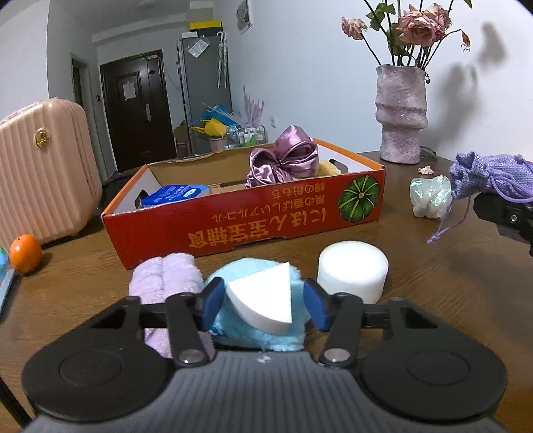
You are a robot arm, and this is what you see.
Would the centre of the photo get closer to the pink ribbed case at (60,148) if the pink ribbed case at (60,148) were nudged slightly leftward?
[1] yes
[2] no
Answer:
[2]
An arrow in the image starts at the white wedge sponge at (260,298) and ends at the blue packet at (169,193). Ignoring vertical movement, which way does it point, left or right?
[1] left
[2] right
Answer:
[1]
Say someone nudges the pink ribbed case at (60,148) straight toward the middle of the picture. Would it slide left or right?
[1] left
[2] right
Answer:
[2]
